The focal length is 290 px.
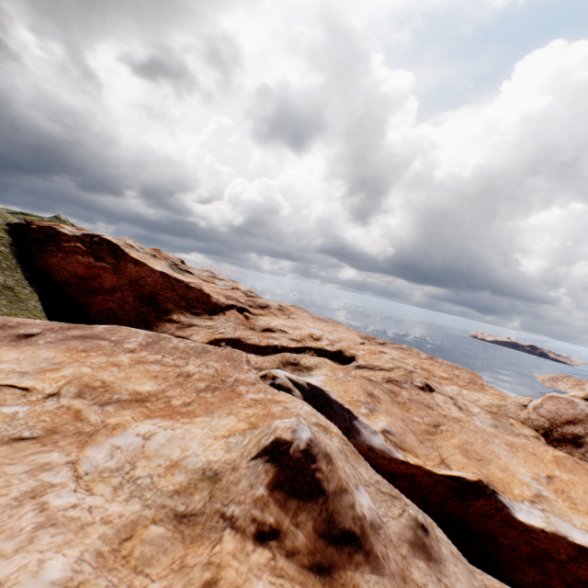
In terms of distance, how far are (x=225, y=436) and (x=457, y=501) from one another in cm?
1440

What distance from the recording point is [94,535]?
28.8 ft

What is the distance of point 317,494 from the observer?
1067 cm

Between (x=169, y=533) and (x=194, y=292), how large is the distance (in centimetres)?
3076

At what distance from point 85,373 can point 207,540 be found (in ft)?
39.1

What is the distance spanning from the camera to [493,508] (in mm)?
16469

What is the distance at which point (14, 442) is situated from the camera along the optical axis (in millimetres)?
11477

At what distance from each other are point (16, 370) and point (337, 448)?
17279mm

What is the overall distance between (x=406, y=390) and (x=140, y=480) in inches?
959

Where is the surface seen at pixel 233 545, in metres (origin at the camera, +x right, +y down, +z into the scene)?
(-1.88, 7.83, 9.16)

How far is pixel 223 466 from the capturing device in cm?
1155

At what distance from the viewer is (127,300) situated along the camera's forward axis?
32344mm

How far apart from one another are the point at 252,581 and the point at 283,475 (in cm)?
306

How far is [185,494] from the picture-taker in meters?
10.6

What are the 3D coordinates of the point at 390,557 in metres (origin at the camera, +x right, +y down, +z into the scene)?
(3.31, 9.09, 10.15)

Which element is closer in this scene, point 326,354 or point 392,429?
point 392,429

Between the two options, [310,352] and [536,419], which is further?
[536,419]

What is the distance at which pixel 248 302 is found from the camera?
45.0 meters

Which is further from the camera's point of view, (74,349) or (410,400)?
(410,400)

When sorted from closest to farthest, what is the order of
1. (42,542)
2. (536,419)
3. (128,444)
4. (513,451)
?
(42,542) → (128,444) → (513,451) → (536,419)

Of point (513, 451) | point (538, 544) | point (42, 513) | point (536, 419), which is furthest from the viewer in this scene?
point (536, 419)

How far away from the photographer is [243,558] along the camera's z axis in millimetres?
8844

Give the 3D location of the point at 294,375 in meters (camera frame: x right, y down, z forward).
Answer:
(0.03, 5.78, 20.89)
